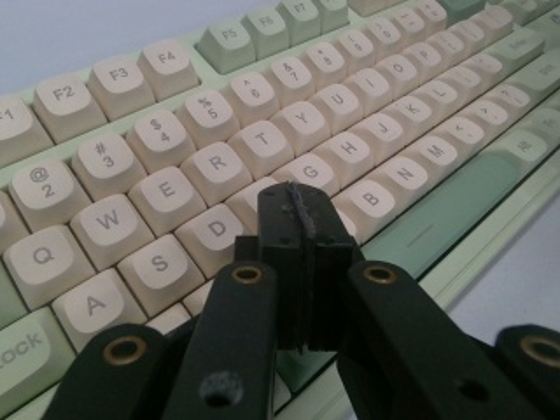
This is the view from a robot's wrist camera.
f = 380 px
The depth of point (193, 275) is 10.2 centimeters.
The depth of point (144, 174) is 11.5 centimeters.
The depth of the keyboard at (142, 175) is 11.5 centimeters.
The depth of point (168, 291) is 9.7 centimeters.
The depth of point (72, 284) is 9.5 centimeters.
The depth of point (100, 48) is 18.7 centimeters.
